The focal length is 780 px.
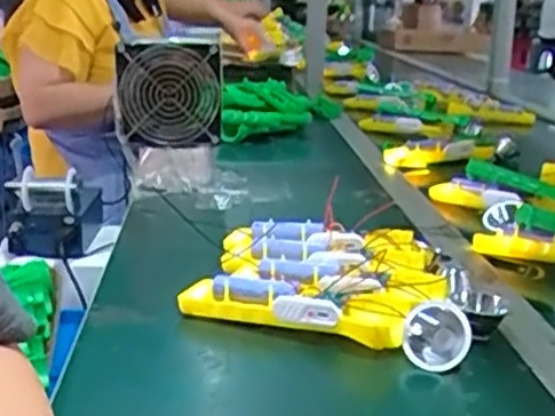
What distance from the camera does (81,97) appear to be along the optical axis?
1538 millimetres

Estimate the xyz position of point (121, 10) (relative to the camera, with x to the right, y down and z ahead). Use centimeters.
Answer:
(-31.4, -39.9, 159.4)

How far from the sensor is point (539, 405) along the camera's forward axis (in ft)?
1.513

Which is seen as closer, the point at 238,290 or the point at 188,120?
the point at 238,290

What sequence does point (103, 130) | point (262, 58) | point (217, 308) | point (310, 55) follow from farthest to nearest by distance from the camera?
point (262, 58) > point (310, 55) > point (103, 130) > point (217, 308)

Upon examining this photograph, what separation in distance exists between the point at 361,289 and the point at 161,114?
16.82 inches

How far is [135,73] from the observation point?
2.921ft

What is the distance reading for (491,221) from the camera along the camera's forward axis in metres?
0.778

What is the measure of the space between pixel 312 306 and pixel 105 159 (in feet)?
3.636

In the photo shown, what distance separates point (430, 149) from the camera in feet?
3.441

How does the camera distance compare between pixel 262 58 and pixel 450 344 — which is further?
pixel 262 58

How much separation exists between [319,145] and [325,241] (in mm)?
598

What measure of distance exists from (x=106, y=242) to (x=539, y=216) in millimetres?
828

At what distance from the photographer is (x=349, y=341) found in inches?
20.77

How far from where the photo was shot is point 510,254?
0.687 m

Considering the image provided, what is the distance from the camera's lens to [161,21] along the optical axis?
67.69 inches

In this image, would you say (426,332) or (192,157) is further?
(192,157)

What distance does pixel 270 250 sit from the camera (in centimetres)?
64.2

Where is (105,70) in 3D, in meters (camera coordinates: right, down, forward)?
(-0.330, -0.265, 1.516)

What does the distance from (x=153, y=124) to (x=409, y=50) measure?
1.888 metres

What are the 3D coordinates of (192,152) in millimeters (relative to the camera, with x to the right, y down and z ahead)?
(-98, -64, 909)

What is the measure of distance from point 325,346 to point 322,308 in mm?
37

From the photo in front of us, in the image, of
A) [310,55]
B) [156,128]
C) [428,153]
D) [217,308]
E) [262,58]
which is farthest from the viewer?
[262,58]
